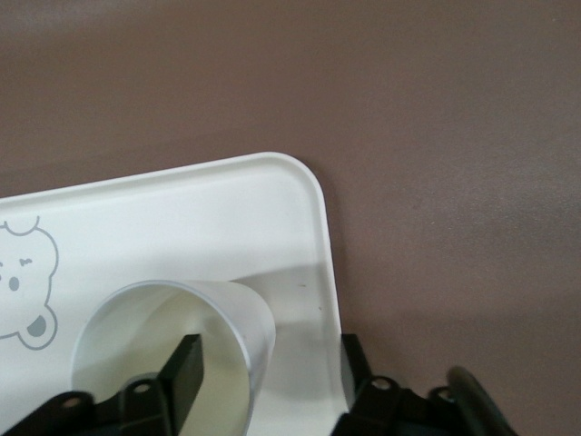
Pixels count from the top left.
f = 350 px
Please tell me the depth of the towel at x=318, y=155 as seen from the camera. No towel in view, so I can't say.
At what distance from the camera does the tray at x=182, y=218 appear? The camera is separated from the tray at x=182, y=218 by 22.2 cm.
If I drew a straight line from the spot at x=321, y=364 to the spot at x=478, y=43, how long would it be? In the real scene, the spot at x=321, y=364 and the spot at x=478, y=43 are separated by 20.7 cm, point to point.
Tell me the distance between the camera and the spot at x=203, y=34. The z-distance from the camera to the spot at x=203, y=34 is 23.0 cm.
